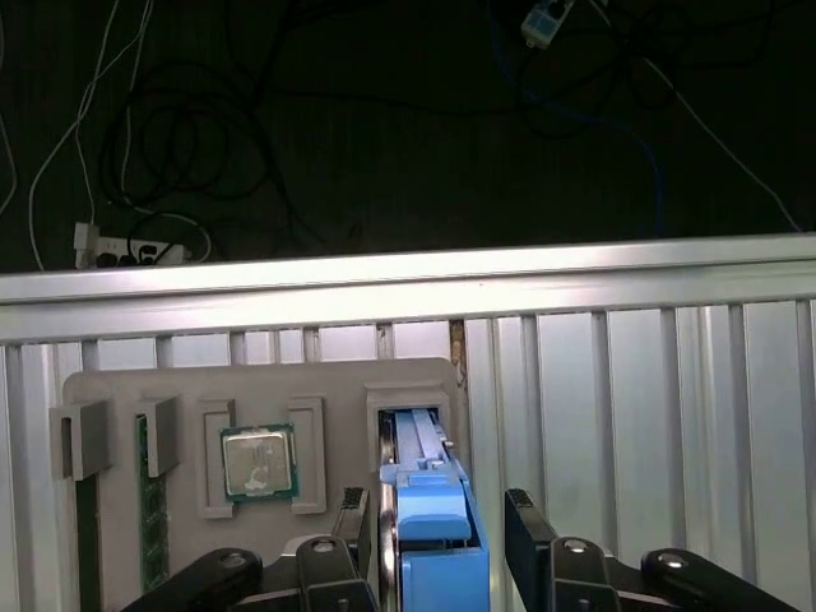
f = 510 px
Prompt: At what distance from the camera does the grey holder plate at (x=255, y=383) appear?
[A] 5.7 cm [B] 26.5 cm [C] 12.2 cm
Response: B

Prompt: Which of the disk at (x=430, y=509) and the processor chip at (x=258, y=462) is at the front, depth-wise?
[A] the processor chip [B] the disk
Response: B

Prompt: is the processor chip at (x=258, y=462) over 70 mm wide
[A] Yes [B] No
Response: B

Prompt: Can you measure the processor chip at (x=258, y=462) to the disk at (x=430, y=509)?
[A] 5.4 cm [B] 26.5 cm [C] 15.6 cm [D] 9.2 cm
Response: C

